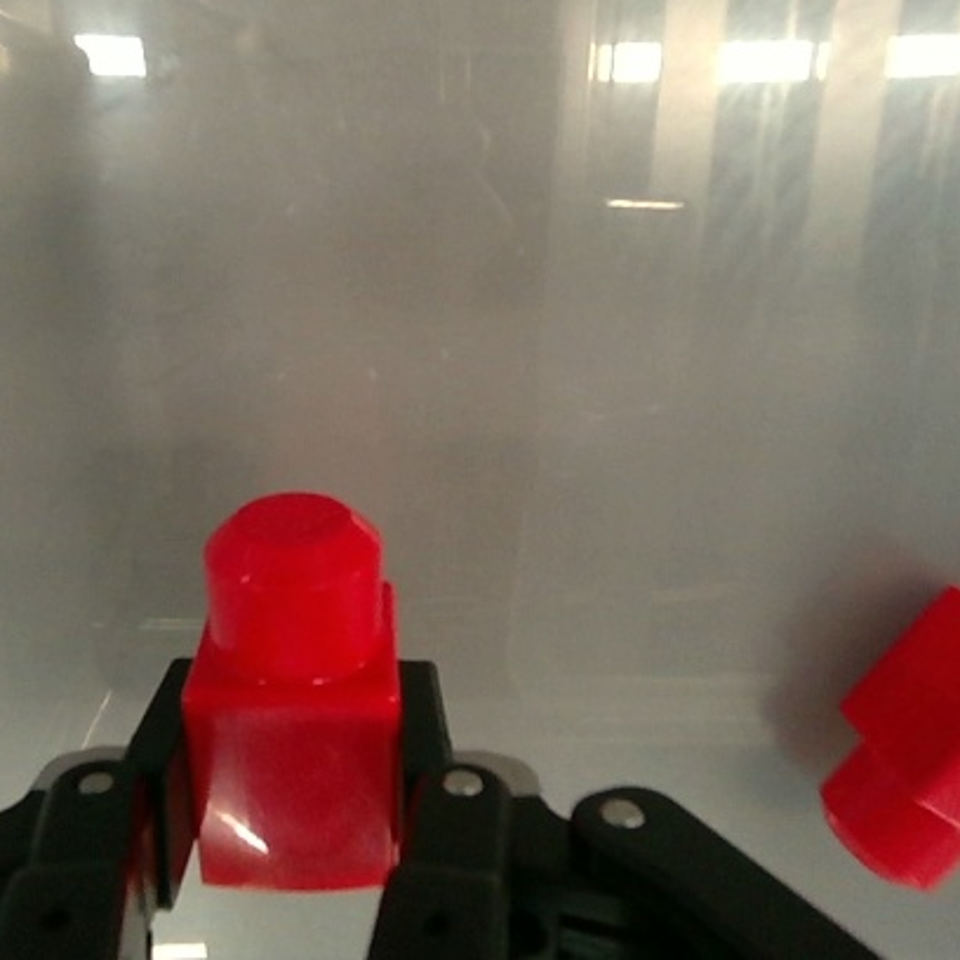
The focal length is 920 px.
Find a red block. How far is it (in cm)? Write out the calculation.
Location: (295, 700)
Edge pixels: (292, 492), (292, 890)
Size in the image = 890 - 492 = 398 px
Actual size ≈ 6.0 cm
Depth = focal length * actual size / size in the image = 920 * 6.0 / 398 = 13.9 cm
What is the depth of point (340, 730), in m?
0.130
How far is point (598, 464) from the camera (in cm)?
18.6
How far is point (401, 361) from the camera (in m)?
0.181
